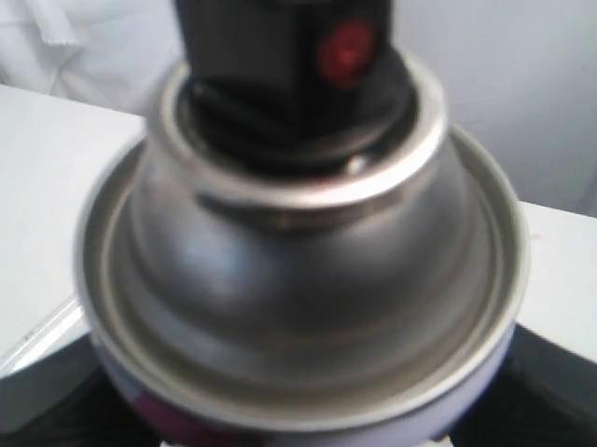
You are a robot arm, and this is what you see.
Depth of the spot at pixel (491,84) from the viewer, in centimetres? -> 48.0 cm.
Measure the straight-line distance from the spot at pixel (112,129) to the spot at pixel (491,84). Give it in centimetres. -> 42.7 cm.
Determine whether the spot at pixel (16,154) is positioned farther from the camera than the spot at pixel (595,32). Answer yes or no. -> Yes.
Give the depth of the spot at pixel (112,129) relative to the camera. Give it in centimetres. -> 54.9 cm.
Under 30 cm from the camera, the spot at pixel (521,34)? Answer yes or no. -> No.
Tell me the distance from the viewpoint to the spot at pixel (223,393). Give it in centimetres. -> 6.6 cm.
